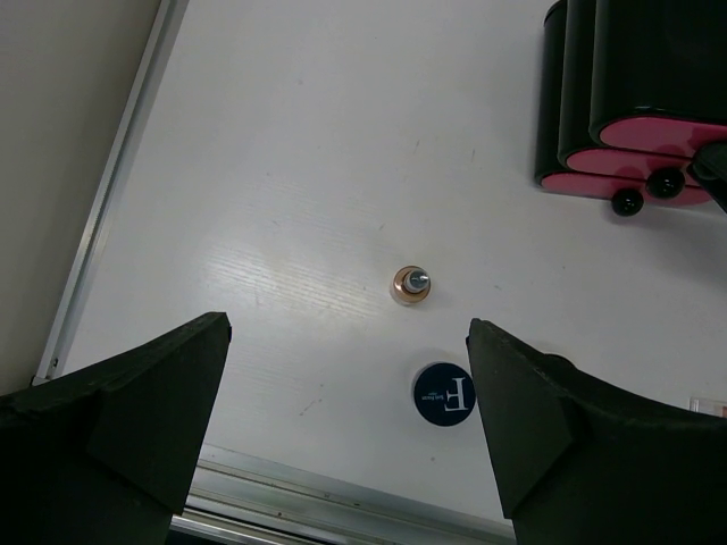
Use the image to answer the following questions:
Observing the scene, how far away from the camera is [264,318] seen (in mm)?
479

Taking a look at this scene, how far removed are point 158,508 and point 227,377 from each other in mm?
385

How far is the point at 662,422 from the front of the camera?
6.2 centimetres

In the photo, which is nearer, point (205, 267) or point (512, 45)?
point (205, 267)

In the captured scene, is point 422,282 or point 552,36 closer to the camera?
point 422,282

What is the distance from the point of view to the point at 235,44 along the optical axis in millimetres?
515

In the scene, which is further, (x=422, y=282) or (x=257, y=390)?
(x=257, y=390)

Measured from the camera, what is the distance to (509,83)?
0.514m

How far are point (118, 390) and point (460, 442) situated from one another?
0.437 m

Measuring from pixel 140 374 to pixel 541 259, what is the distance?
0.468 metres

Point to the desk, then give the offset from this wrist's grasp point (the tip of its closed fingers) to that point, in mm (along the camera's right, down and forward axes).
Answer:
[284, 170], offset (-82, -135, 349)

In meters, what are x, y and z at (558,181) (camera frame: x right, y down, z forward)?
(0.204, -0.100, 0.465)

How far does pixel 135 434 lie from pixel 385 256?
40.8cm

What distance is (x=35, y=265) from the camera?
1.542ft

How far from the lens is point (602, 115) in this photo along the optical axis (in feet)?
1.145

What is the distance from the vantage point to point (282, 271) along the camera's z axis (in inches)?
19.10

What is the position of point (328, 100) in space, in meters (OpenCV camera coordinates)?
(-0.040, -0.201, 0.509)

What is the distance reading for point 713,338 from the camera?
1.580 ft
